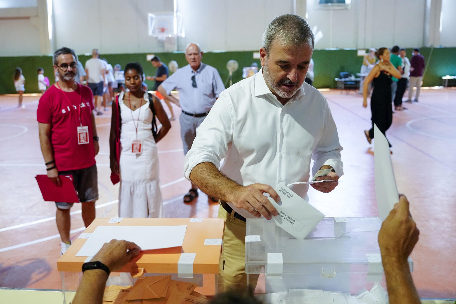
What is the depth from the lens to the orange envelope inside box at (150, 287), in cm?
177.4
